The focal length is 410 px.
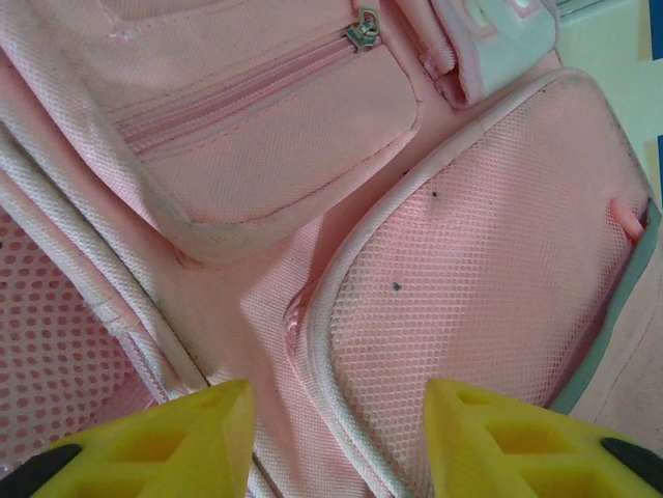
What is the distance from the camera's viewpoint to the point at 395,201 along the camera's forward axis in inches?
5.01

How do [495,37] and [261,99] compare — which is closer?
[261,99]

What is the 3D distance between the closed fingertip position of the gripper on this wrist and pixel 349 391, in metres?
0.015

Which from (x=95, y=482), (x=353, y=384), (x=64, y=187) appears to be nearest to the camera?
(x=95, y=482)

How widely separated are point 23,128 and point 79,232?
2.2 centimetres

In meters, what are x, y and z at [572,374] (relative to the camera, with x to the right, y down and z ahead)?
(0.091, 0.047, 0.153)

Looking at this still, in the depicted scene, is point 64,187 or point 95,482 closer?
point 95,482

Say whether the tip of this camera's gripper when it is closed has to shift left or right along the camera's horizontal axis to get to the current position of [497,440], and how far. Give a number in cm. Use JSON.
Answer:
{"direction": "right", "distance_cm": 2.7}

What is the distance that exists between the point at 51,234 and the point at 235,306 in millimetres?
45

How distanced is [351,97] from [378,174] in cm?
2.7

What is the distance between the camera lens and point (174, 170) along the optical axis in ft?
0.305

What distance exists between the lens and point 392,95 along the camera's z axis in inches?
5.43

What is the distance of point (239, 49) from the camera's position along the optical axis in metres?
0.109

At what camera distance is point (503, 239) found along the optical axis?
14.8 cm

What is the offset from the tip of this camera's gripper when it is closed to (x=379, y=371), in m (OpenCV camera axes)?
(0.012, -0.001, 0.018)

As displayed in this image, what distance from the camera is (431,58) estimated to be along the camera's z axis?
15.5 centimetres

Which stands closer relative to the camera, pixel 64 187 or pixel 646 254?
pixel 64 187

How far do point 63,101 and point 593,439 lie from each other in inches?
4.40

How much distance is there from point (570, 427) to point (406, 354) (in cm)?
5.4

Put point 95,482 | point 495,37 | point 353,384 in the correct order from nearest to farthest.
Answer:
point 95,482
point 353,384
point 495,37

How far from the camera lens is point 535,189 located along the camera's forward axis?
164 millimetres

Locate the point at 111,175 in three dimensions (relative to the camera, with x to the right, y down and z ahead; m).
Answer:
(-0.046, -0.015, 0.084)

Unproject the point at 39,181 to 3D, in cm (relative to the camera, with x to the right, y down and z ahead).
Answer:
(-5.7, -1.3, 7.9)

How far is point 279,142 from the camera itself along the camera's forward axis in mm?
111

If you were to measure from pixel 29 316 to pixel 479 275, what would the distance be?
0.416ft

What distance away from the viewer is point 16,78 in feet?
0.255

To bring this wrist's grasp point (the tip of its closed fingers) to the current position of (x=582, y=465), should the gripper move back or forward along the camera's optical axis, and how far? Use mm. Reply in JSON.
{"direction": "back", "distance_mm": 36}
